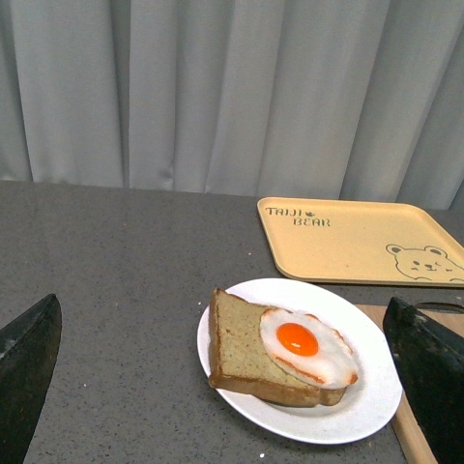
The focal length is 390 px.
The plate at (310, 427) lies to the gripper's right.
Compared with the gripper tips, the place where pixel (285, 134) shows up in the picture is higher.
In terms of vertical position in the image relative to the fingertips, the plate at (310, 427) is further down.
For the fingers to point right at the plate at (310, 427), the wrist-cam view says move down.
